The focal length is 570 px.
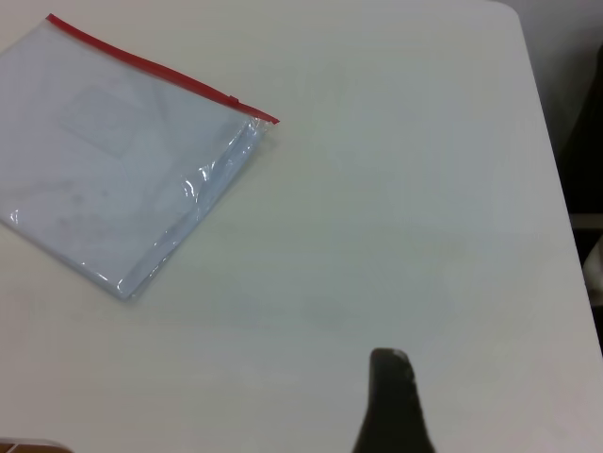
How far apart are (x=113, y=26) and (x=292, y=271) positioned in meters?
0.373

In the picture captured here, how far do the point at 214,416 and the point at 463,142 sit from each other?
0.369 meters

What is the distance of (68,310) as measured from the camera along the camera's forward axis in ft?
1.600

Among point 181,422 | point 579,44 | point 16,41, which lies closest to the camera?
point 181,422

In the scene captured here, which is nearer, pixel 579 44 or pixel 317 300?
pixel 317 300

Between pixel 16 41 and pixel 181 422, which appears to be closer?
pixel 181 422

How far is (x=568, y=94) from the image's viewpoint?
899mm

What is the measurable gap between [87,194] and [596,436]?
0.485m

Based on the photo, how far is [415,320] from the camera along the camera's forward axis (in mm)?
496

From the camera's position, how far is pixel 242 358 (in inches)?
18.63

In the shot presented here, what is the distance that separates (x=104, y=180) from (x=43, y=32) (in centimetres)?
22.6

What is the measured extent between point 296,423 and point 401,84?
0.385 metres

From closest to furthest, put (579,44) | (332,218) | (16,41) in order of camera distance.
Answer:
(332,218)
(16,41)
(579,44)

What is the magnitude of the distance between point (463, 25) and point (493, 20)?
0.041m

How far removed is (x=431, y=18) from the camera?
69.8 cm

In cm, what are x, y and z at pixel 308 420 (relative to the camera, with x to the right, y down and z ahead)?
(0.9, 14.8, 45.0)

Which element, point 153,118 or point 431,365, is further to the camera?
point 153,118

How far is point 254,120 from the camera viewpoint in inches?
23.67

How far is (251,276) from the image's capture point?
1.675ft

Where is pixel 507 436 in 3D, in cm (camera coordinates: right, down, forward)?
(16.4, 16.0, 45.1)

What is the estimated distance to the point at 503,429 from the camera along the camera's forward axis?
1.486ft

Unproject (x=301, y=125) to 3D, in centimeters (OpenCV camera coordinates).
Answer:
(0.5, -11.1, 60.3)

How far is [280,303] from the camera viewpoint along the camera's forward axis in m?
0.499
